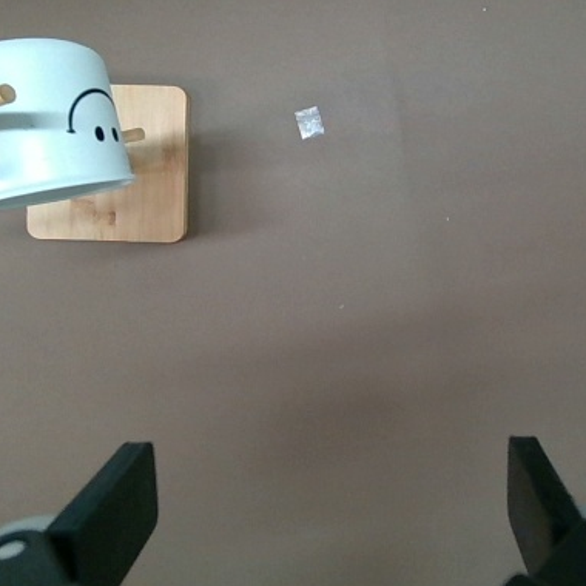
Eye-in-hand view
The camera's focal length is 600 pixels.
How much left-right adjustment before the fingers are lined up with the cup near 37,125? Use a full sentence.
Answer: Measured sideways from the fingers, the position of the cup near 37,125 is 179 mm left.
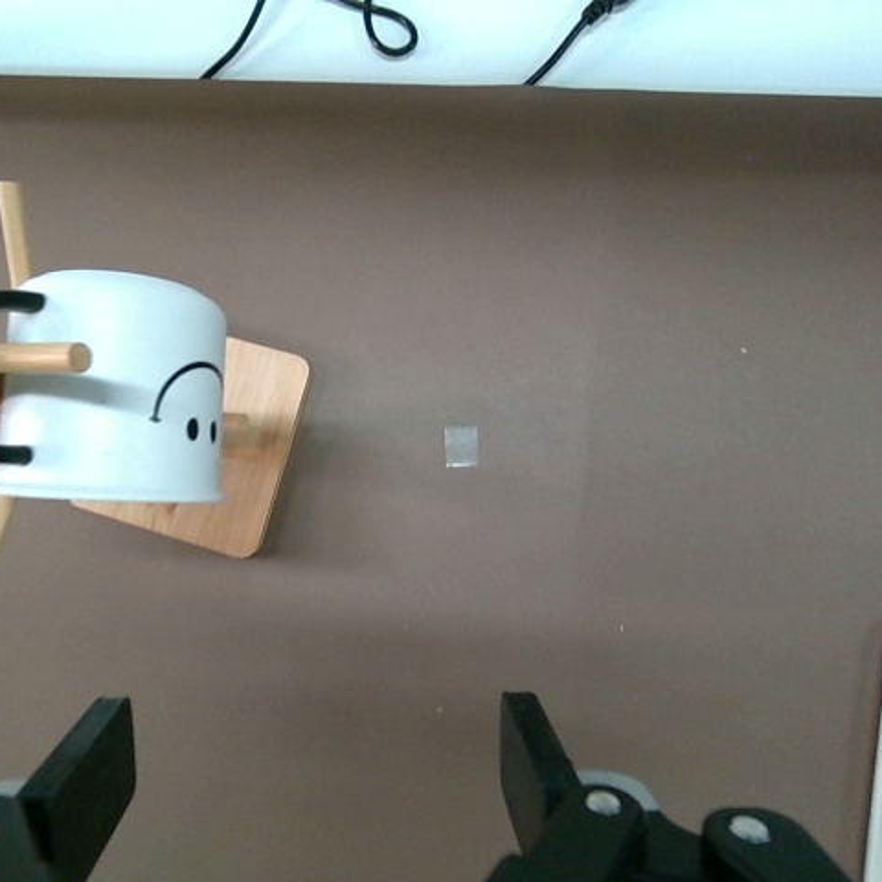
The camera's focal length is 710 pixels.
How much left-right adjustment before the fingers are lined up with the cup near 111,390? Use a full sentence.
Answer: Measured sideways from the fingers, the position of the cup near 111,390 is 85 mm left.
